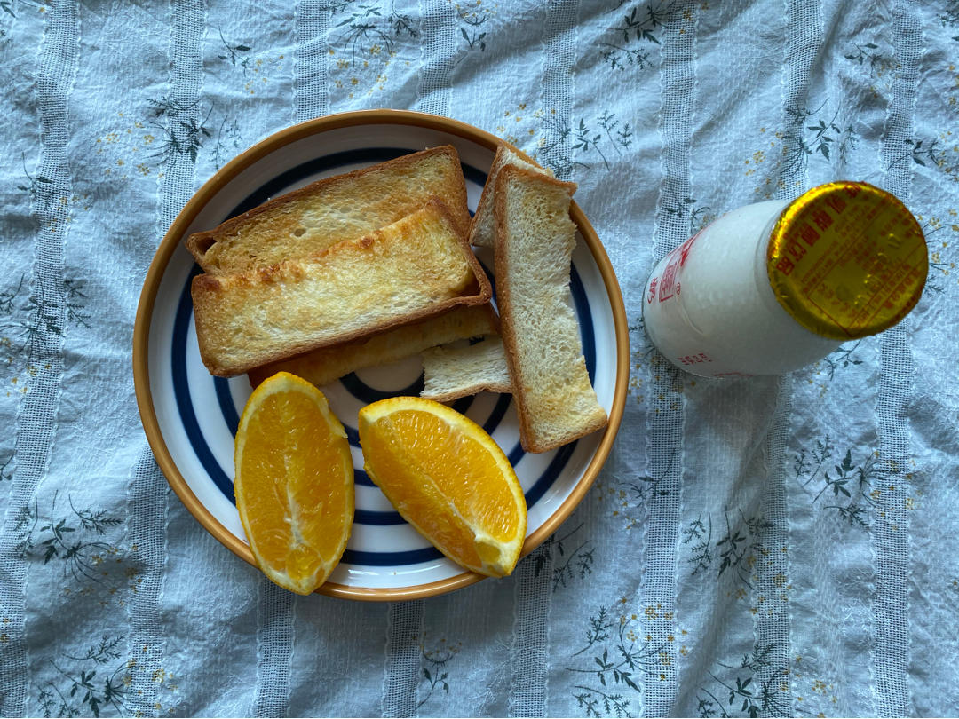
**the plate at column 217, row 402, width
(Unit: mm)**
189 millimeters

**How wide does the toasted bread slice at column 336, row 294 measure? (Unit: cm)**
3.5 centimeters

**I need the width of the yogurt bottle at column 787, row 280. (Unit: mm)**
51 millimeters

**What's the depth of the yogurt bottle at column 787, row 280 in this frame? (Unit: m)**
0.261 meters

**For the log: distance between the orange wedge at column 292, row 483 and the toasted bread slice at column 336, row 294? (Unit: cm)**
7.2 centimeters

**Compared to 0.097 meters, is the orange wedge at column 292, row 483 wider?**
nope

